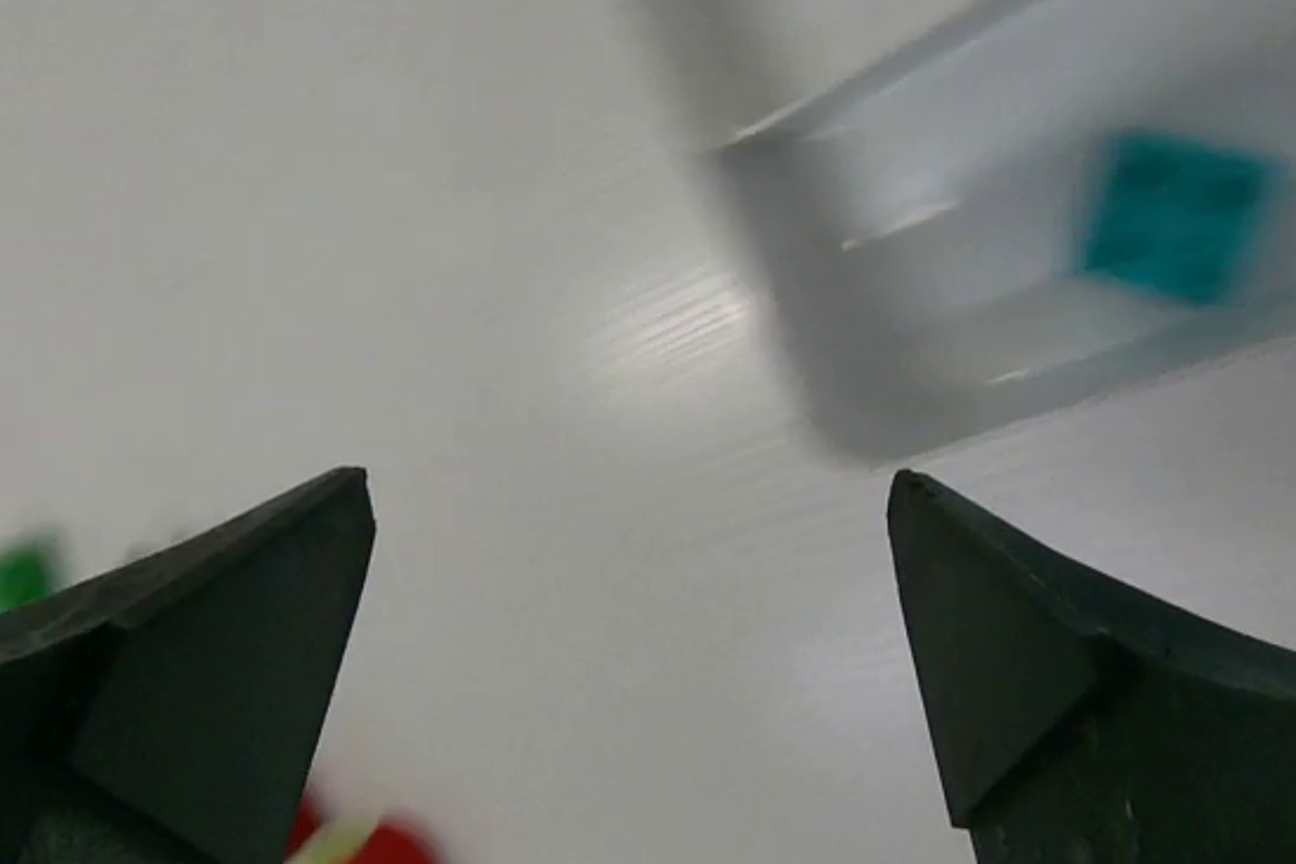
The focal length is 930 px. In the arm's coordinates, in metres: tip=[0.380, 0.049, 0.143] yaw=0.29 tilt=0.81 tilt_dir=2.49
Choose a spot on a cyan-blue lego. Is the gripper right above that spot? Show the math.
Cyan-blue lego: pixel (1179, 216)
Going straight down, the gripper lands at: (886, 349)
Gap right in the image: about 0.067 m
Gap up in the image: about 0.039 m
Image right, in the arm's axes = (cos(yaw), sin(yaw)) = (cos(0.29), sin(0.29)) = (0.958, 0.286)
Image up, in the arm's axes = (-sin(yaw), cos(yaw)) = (-0.286, 0.958)
Move = gap right * image right + gap up * image up = 0.067 * (0.958, 0.286) + 0.039 * (-0.286, 0.958) = (0.053, 0.057) m
Goal = tip + move = (0.380, 0.049) + (0.053, 0.057) = (0.433, 0.106) m
Distance to move = sqrt(0.053^2 + 0.057^2) = 0.078 m
Lined up (within 0.02 m)? 0.078 >= 0.02, so no
